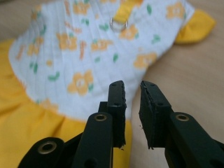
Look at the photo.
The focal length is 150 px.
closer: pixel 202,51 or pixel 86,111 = Pixel 86,111.
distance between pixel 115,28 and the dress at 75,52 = 2.6 inches.
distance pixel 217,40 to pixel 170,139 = 7.6 inches.
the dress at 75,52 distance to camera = 7.6 inches.
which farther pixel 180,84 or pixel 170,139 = Pixel 180,84.
